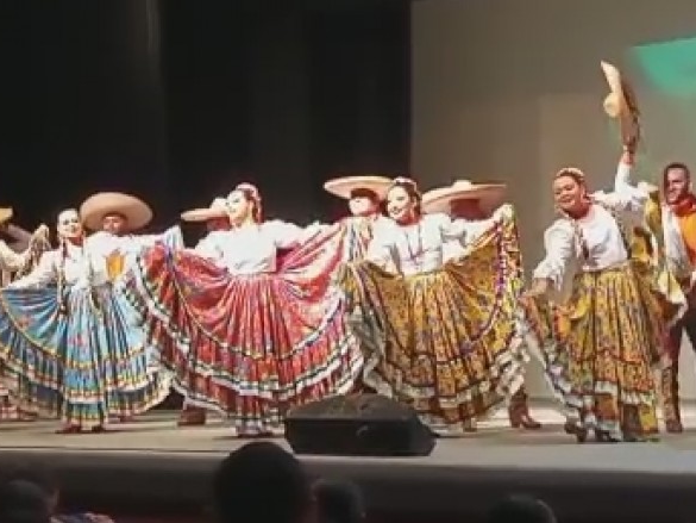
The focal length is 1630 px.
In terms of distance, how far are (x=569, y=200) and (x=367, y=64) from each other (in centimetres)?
416

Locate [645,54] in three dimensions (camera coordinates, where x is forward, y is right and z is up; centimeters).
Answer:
(948, 173, 120)

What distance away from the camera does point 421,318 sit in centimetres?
664

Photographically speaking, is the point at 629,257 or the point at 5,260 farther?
the point at 5,260

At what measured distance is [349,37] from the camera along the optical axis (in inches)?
401

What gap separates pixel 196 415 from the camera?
8368 millimetres

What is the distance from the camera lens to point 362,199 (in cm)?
764

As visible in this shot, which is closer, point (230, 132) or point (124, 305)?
point (124, 305)

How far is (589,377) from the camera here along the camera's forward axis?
20.4 ft

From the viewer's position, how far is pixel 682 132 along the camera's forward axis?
9.40 metres

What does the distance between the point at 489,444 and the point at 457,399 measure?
492 mm

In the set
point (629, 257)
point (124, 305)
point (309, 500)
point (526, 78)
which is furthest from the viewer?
point (526, 78)

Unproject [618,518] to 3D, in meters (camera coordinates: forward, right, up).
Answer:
(4.80, 0.80, -0.76)

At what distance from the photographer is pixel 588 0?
972cm

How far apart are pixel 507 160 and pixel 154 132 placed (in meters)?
2.20

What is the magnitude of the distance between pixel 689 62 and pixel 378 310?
3539 mm

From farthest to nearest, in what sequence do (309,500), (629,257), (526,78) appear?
1. (526,78)
2. (629,257)
3. (309,500)

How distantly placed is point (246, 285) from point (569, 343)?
5.08 ft

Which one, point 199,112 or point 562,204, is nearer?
point 562,204

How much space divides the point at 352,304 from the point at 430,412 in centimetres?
55

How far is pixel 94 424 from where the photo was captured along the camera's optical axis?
770 centimetres

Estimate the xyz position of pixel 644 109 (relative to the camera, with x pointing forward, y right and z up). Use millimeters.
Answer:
(9561, 1733, 891)

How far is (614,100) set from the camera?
6351 millimetres
